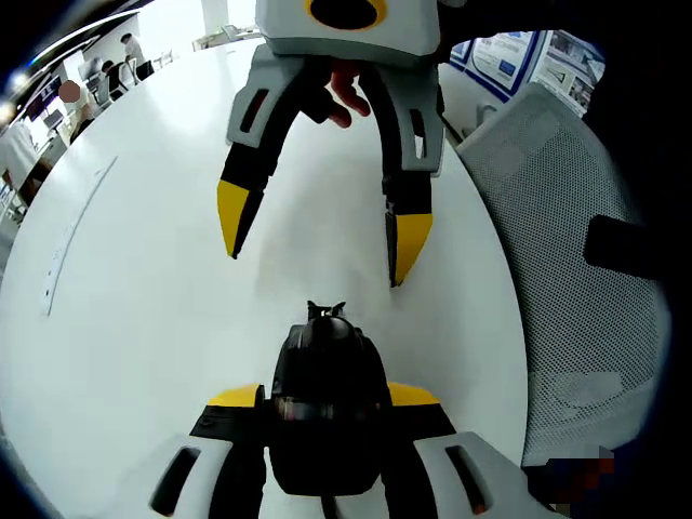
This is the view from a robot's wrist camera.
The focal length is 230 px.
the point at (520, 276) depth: 21.7cm
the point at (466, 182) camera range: 25.3cm
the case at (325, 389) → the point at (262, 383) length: 9.0cm
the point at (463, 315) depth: 17.6cm
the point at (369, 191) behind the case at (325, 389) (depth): 14.8cm
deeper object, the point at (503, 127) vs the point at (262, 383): the point at (503, 127)
